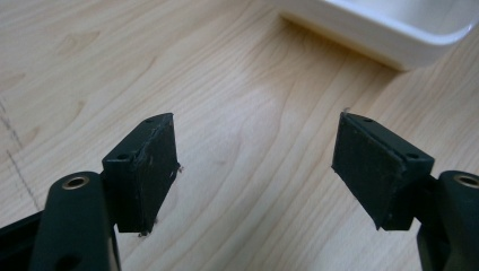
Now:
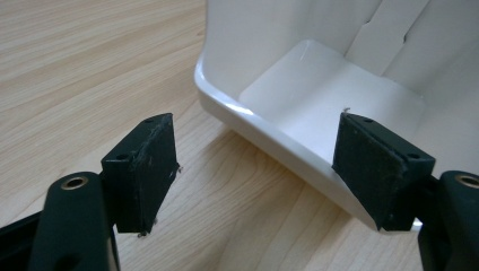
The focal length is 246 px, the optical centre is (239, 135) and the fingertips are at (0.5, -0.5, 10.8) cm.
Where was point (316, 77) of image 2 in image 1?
out of view
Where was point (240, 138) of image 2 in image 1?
[293, 26]
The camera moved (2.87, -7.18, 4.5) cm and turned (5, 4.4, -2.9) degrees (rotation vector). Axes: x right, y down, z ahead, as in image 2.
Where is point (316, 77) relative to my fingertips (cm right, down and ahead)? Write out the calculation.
Match in image 1: out of view, so can't triangulate
Estimated depth ~ 21.4 cm
Right of the camera = (x - centre x) * depth / focal length = (316 - 239) * 21.4 / 246 = 6.7 cm
Down from the camera = (y - centre y) * depth / focal length = (77 - 135) * 21.4 / 246 = -5.0 cm
Offset = (right, down, depth) - fingertips = (6.7, -5.0, 21.4) - (0.5, -0.5, 10.8) = (6.2, -4.5, 10.6) cm
Between the fingers? no
